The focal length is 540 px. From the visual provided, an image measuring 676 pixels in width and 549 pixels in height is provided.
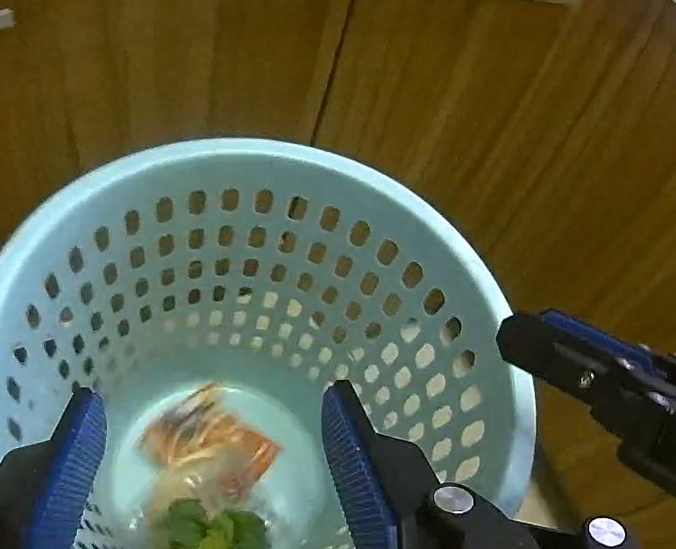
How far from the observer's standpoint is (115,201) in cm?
27.2

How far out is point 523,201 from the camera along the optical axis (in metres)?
0.821

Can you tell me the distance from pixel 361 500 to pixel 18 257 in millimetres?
207

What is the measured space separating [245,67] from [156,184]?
0.119 meters

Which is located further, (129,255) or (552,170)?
(552,170)

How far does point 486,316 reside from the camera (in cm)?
28.5

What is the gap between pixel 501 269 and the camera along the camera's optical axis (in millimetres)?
937

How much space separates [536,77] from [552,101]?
78 millimetres

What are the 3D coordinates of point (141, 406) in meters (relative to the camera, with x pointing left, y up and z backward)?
(0.163, -0.113, -0.425)

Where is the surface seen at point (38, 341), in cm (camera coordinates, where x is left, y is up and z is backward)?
(15.4, -3.6, -24.8)

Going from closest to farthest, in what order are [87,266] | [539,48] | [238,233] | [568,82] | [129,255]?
[87,266], [129,255], [238,233], [539,48], [568,82]

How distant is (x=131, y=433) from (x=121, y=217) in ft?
0.693

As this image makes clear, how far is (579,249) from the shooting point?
30.84 inches

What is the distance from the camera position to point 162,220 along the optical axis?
0.318m

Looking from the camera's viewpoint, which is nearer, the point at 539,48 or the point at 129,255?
the point at 129,255

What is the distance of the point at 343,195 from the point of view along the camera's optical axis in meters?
0.320

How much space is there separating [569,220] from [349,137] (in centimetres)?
46.5

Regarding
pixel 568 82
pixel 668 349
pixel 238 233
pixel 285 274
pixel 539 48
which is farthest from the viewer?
pixel 668 349

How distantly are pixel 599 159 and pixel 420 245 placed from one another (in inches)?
20.82

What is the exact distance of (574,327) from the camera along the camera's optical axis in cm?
20.0

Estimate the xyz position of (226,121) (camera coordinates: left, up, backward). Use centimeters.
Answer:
(8.0, 11.4, -38.3)

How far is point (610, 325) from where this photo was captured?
772mm

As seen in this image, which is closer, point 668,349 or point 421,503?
point 421,503
